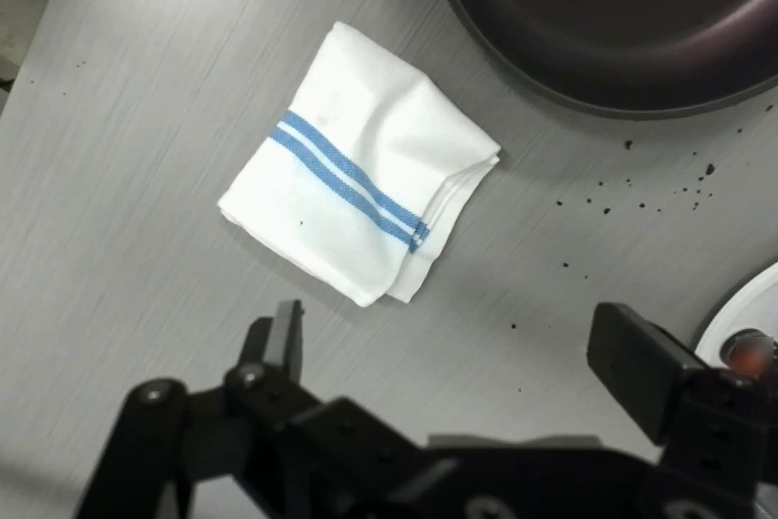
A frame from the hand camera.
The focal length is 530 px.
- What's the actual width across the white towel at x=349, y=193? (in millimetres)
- Around 153 mm across.
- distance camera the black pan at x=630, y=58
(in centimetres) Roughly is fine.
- Approximately 36 cm.
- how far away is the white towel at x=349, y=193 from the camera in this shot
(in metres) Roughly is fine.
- About 0.39 m.
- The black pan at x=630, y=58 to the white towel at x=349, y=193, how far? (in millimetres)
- approx 214 mm
